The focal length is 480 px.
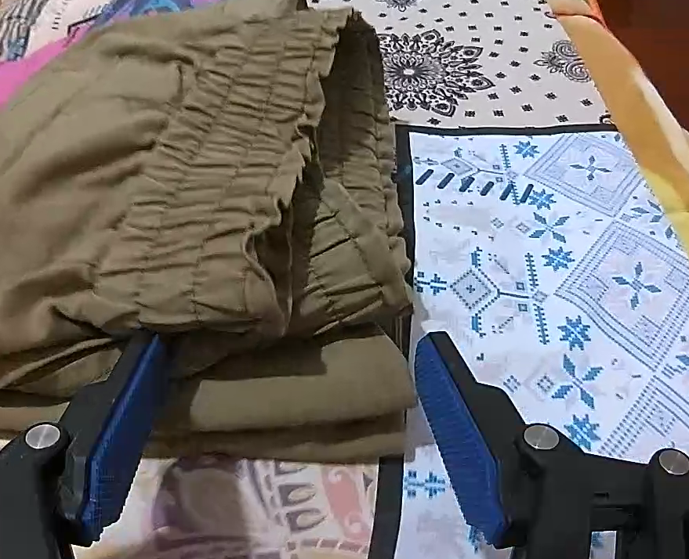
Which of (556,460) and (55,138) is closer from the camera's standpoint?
(556,460)

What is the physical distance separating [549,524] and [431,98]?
25.7 centimetres

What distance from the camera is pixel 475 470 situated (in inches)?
3.11

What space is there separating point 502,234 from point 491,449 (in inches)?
5.48

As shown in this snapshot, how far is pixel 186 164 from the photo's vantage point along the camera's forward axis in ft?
0.44

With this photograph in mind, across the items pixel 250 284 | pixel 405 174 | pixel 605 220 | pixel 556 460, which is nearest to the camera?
pixel 556 460

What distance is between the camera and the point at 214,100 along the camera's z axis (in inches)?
5.95

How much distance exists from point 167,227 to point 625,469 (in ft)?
0.39

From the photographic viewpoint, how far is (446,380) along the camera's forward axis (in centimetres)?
9.8

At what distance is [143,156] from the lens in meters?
0.14

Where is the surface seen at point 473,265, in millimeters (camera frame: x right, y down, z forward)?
(52, -5, 191)

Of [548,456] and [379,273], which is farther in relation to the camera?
[379,273]

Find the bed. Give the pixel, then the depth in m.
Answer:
(578, 207), 0.205 m

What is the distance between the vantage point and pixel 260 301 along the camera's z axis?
0.11m

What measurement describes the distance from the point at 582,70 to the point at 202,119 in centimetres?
24.9

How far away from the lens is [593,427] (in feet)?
0.47

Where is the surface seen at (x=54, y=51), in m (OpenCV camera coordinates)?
(-0.328, -0.256, 0.434)

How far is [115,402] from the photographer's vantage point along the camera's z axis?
8.2 cm
